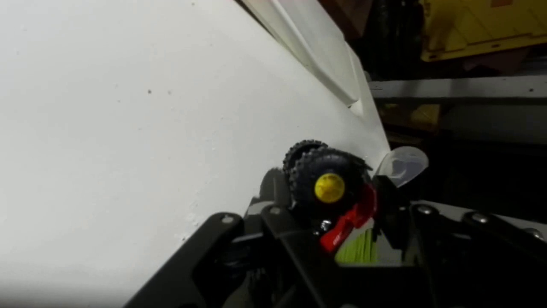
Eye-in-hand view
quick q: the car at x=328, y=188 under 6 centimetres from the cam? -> no
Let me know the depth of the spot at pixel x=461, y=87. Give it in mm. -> 1329 millimetres
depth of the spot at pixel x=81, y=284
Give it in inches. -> 5.0 inches
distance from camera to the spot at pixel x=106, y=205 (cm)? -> 13.0 centimetres
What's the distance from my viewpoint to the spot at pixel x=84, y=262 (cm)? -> 12.6 centimetres
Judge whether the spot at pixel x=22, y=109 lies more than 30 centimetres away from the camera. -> no
